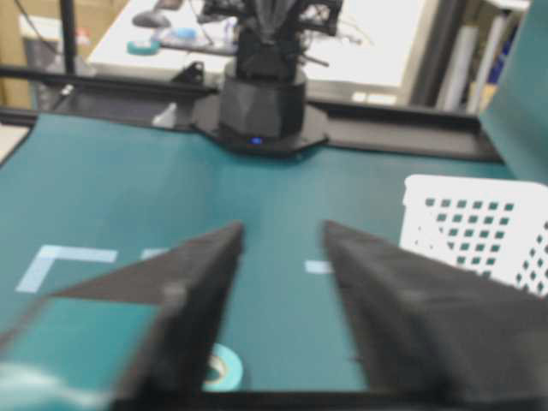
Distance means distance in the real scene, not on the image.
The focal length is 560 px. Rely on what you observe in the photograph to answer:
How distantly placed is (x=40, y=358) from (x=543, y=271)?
1.641ft

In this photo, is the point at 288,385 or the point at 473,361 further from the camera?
the point at 288,385

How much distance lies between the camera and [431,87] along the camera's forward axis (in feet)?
9.329

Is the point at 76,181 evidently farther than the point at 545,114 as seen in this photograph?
No

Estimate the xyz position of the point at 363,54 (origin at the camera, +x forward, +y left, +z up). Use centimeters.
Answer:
(145.3, -24.3, 41.6)

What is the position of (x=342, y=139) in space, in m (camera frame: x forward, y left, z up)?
(0.855, -0.111, 0.113)

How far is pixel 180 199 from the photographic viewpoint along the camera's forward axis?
0.659 m

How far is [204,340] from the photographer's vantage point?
0.404ft

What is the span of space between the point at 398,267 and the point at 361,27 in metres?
1.683

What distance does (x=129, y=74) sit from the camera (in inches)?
47.21

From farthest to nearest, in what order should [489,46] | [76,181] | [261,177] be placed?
[489,46] > [261,177] > [76,181]

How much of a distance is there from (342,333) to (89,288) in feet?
1.392

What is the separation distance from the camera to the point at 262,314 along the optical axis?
19.97 inches

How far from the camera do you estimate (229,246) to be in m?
0.132

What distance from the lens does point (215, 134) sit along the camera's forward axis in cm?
77.6

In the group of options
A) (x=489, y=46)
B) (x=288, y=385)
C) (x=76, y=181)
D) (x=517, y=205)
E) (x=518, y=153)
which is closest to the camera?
(x=288, y=385)

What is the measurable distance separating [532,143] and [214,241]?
2.495ft

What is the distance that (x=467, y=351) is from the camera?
0.078 m

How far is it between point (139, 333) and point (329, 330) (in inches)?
17.13

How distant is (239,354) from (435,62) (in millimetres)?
2605

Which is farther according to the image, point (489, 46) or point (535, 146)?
point (489, 46)

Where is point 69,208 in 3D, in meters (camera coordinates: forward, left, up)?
(0.618, 0.223, 0.006)

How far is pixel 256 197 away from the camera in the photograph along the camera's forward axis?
26.82 inches
